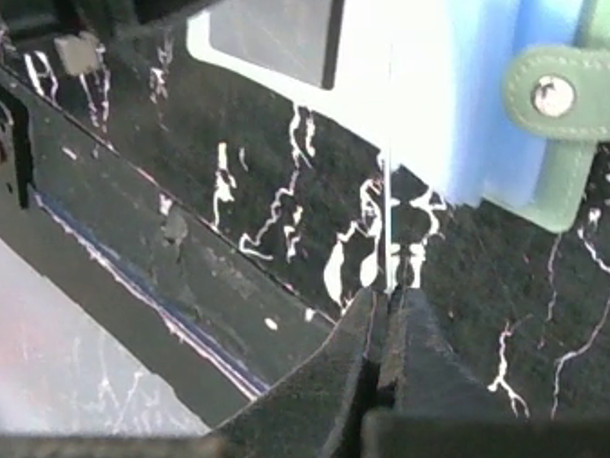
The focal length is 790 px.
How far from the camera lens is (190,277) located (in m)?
0.380

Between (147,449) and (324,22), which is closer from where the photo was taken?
(147,449)

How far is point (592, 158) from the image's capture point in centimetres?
20.2

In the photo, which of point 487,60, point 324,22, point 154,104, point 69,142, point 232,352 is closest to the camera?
point 487,60

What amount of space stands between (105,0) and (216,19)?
10.3cm

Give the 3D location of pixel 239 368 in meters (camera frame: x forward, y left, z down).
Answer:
(0.378, 0.029, 0.065)

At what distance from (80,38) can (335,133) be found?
116mm

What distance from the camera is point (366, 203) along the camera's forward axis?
0.272m

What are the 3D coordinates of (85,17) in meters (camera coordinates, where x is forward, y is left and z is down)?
(0.180, 0.047, -0.046)

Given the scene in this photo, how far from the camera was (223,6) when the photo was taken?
0.887 feet

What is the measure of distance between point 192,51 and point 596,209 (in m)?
0.158

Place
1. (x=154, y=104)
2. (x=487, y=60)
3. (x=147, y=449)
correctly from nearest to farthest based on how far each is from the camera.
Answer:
(x=147, y=449)
(x=487, y=60)
(x=154, y=104)

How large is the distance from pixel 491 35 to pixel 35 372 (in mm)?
473

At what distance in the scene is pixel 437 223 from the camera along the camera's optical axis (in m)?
0.252

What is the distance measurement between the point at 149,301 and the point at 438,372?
0.328 m

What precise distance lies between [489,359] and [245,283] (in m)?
0.128

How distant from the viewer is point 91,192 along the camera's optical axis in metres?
0.421

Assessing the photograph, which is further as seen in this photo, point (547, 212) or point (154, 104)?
point (154, 104)

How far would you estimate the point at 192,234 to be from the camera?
365mm

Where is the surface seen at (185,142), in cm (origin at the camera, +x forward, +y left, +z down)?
(33.8, 4.8, -3.6)

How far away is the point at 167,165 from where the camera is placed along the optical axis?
1.160 ft

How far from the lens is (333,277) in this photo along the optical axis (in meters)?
0.301

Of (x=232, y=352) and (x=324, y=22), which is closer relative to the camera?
(x=324, y=22)
